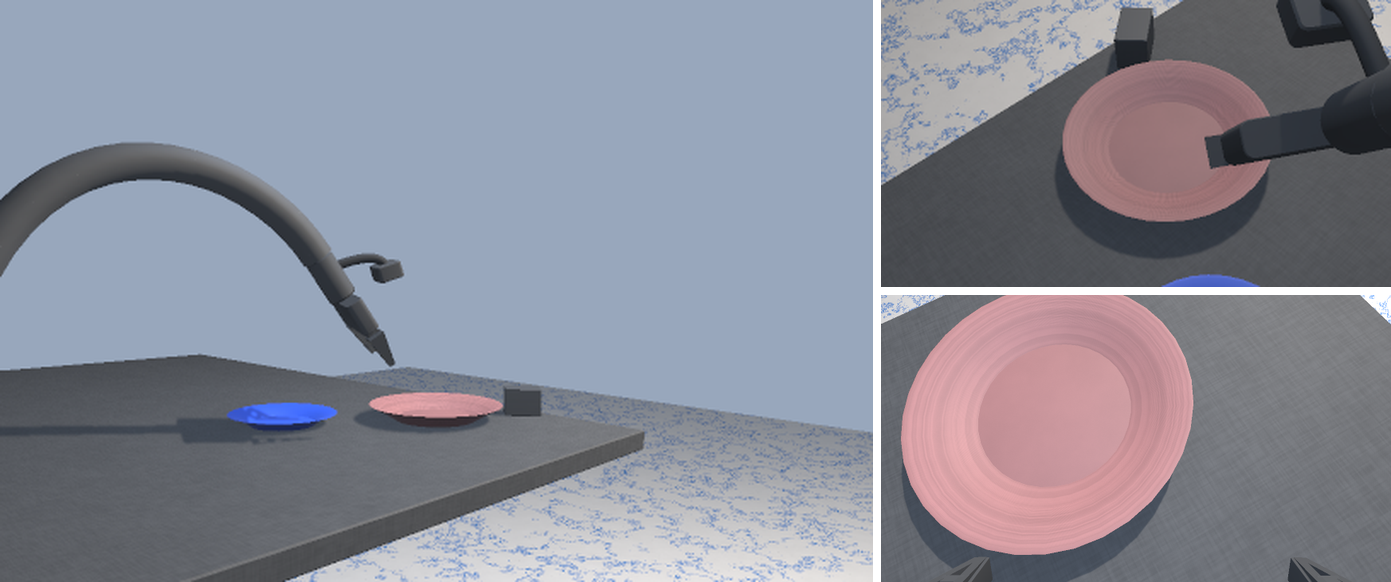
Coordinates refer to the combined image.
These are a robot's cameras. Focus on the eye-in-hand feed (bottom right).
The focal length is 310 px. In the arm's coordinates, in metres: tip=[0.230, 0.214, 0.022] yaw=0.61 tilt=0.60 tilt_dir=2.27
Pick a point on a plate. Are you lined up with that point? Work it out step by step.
Plate: at (1047, 421)
Spot straight below the gripper: (1149, 557)
Error right in the picture ≈ -0.079 m
Error up in the picture ≈ 0.100 m
Picture right, in the arm's axes = (cos(yaw), sin(yaw)) = (cos(0.61), sin(0.61)) = (0.820, 0.573)
Picture up, in the arm's axes = (-sin(yaw), cos(yaw)) = (-0.573, 0.820)
Move = error right × picture right + error up × picture up = -0.079 × (0.820, 0.573) + 0.100 × (-0.573, 0.820) = (-0.122, 0.037) m
Goal = tip + move = (0.230, 0.214) + (-0.122, 0.037) = (0.108, 0.251) m
Length of the move = √((-0.122)² + 0.037²) = 0.127 m
Lined up (within 0.02 m)? 0.127 ≥ 0.02, so no
